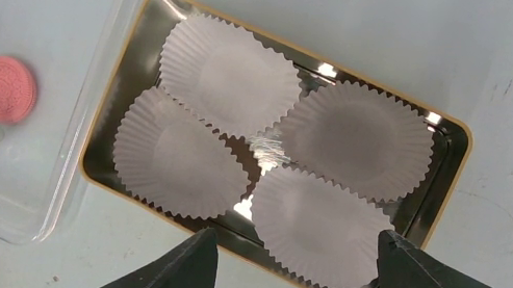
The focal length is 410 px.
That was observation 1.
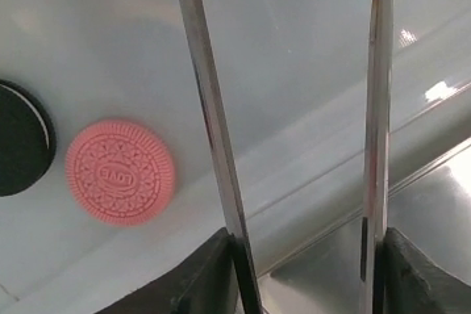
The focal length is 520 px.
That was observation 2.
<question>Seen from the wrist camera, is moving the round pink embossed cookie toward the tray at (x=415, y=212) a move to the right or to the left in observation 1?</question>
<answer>Right</answer>
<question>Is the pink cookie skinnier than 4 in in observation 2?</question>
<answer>Yes</answer>
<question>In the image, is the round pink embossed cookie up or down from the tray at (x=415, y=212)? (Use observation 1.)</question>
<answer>Up</answer>
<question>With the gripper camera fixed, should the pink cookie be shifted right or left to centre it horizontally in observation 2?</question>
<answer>Right</answer>
